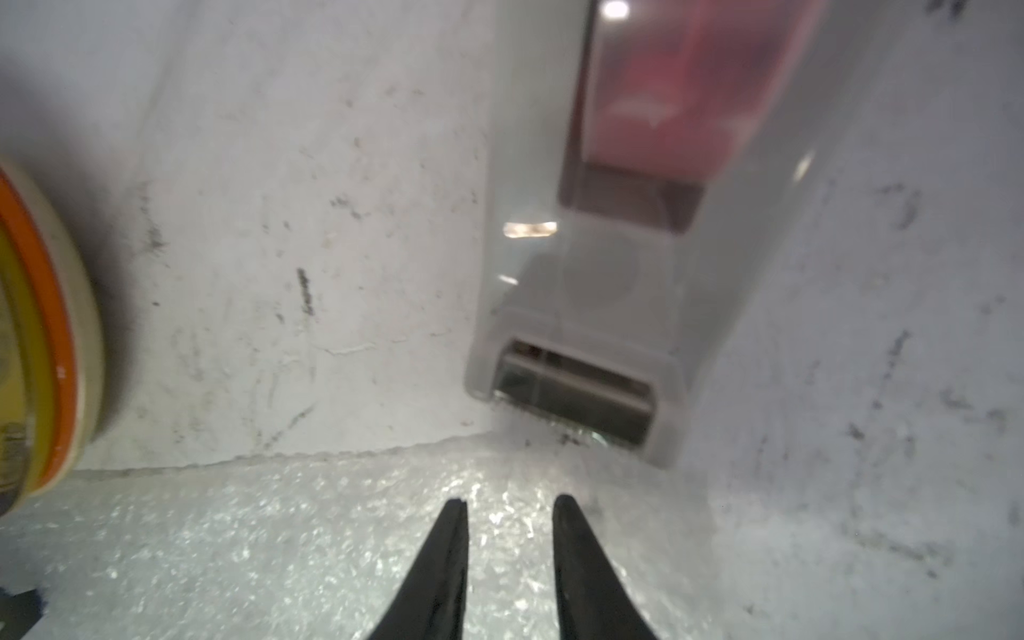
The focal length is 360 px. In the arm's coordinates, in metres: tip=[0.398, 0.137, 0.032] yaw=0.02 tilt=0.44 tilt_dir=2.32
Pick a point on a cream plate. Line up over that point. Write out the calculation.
Cream plate: at (88, 333)
Where the gripper would land: (525, 481)
Offset right in the image ≈ -0.171 m
Offset up in the image ≈ 0.037 m
Image right, in the arm's axes = (cos(yaw), sin(yaw)) = (cos(0.02), sin(0.02)) = (1.000, 0.020)
Image up, in the arm's axes = (-sin(yaw), cos(yaw)) = (-0.020, 1.000)
Move = offset right × image right + offset up × image up = -0.171 × (1.000, 0.020) + 0.037 × (-0.020, 1.000) = (-0.172, 0.034) m
Target = tip + move = (0.398, 0.137) + (-0.172, 0.034) = (0.226, 0.171) m
Length of the move = √((-0.172)² + 0.034²) = 0.175 m
Lined up before the move (within 0.02 m)? 0.175 ≥ 0.02, so no
